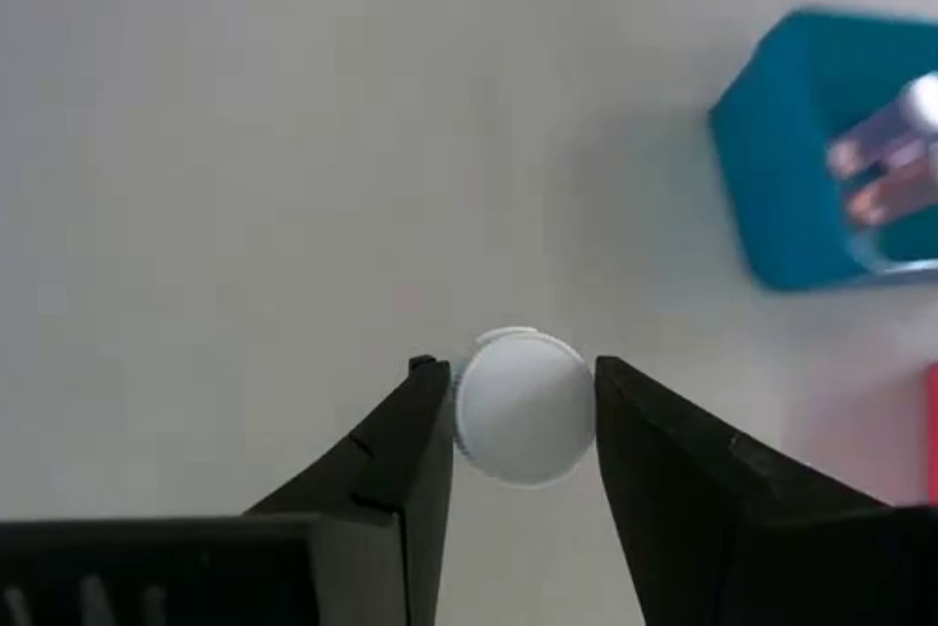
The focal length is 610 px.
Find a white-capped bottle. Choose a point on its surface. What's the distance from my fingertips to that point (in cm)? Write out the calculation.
Where the fingertips would meet: pixel (538, 387), depth ≈ 10.9 cm
White-capped bottle: pixel (522, 409), depth ≈ 10.2 cm
Ahead = object depth - fingertip depth = 10.2 - 10.9 = -0.7 cm
Right of the fingertips ≈ -0.3 cm
Down from the fingertips ≈ 0.3 cm
Straight-line distance = √(ahead² + right² + down²) = √((-0.7)² + (-0.3)² + 0.3²) = 0.8 cm
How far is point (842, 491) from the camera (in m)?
0.061
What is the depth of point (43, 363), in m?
0.206
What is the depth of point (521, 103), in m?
0.286
